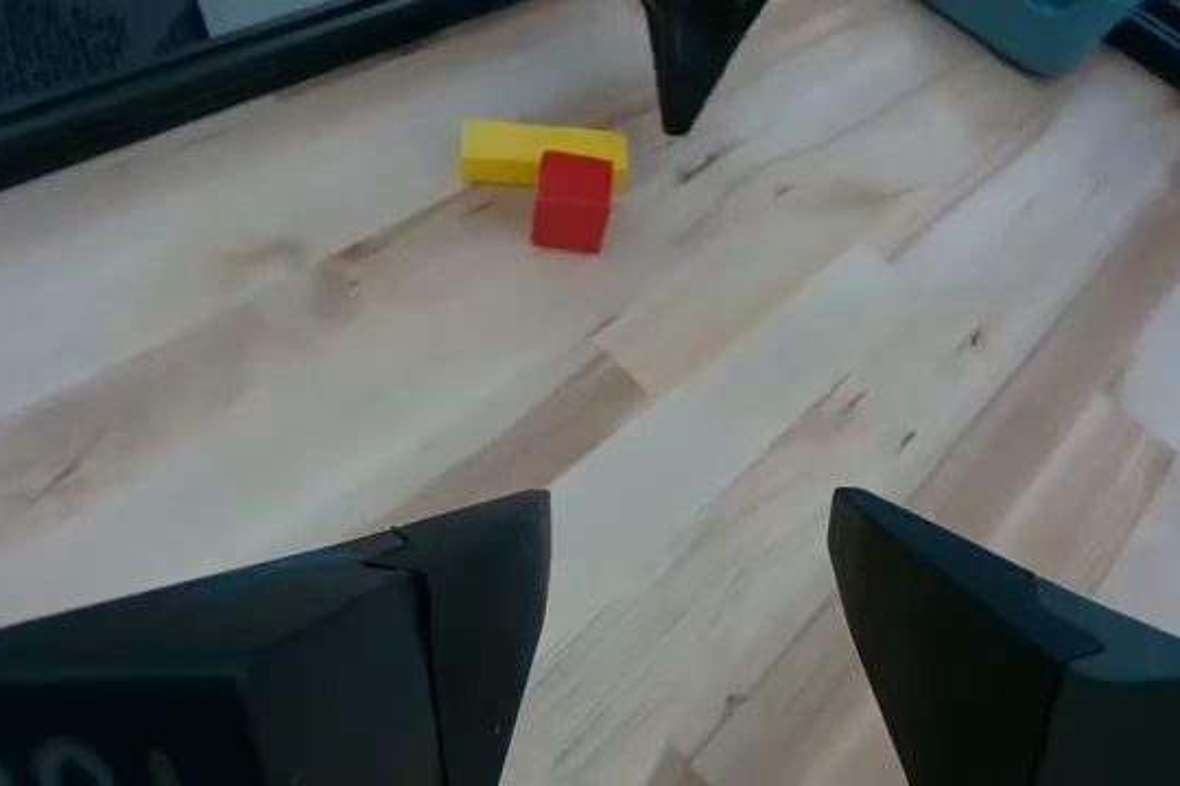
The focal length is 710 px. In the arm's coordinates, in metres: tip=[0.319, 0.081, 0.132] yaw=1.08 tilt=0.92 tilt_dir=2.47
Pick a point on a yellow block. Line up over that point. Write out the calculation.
Yellow block: pixel (501, 145)
Going straight down, the gripper lands at: (560, 681)
Offset right in the image: about -0.040 m
Offset up in the image: about 0.218 m
Image right, in the arm's axes = (cos(yaw), sin(yaw)) = (cos(1.08), sin(1.08)) = (0.471, 0.882)
Image up, in the arm's axes = (-sin(yaw), cos(yaw)) = (-0.882, 0.471)
Move = offset right * image right + offset up * image up = -0.040 * (0.471, 0.882) + 0.218 * (-0.882, 0.471) = (-0.211, 0.067) m
Goal = tip + move = (0.319, 0.081) + (-0.211, 0.067) = (0.108, 0.148) m
Distance to move = sqrt((-0.211)^2 + 0.067^2) = 0.221 m
Lined up before the move (within 0.02 m)? 0.221 >= 0.02, so no
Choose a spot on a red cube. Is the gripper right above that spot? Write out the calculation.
Red cube: pixel (569, 208)
Going straight down, the gripper lands at: (560, 681)
Offset right in the image: about -0.009 m
Offset up in the image: about 0.184 m
Image right, in the arm's axes = (cos(yaw), sin(yaw)) = (cos(1.08), sin(1.08)) = (0.471, 0.882)
Image up, in the arm's axes = (-sin(yaw), cos(yaw)) = (-0.882, 0.471)
Move = offset right * image right + offset up * image up = -0.009 * (0.471, 0.882) + 0.184 * (-0.882, 0.471) = (-0.167, 0.079) m
Goal = tip + move = (0.319, 0.081) + (-0.167, 0.079) = (0.152, 0.160) m
Distance to move = sqrt((-0.167)^2 + 0.079^2) = 0.185 m
Lined up (within 0.02 m)? 0.185 >= 0.02, so no
